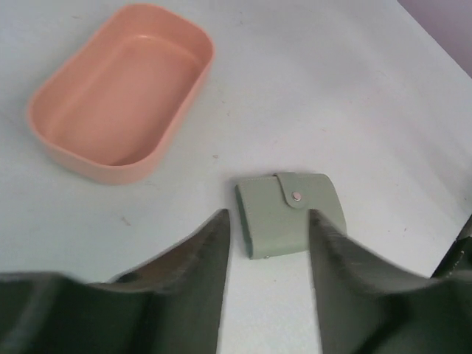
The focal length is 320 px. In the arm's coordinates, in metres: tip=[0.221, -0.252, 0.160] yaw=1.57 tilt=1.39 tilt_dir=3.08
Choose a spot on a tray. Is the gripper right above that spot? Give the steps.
Tray: at (108, 107)
Spot straight below the gripper: (211, 276)
Offset right in the image ~ -0.114 m
Offset up in the image ~ 0.148 m
Image right, in the arm's axes = (cos(yaw), sin(yaw)) = (cos(1.57), sin(1.57)) = (0.001, 1.000)
Image up, in the arm's axes = (-sin(yaw), cos(yaw)) = (-1.000, 0.001)
Move = offset right * image right + offset up * image up = -0.114 * (0.001, 1.000) + 0.148 * (-1.000, 0.001) = (-0.148, -0.114) m
New position = tip + move = (0.221, -0.252) + (-0.148, -0.114) = (0.073, -0.366) m
Length of the move = sqrt((-0.148)**2 + (-0.114)**2) = 0.187 m
Lined up (within 0.02 m)? 0.187 >= 0.02, so no
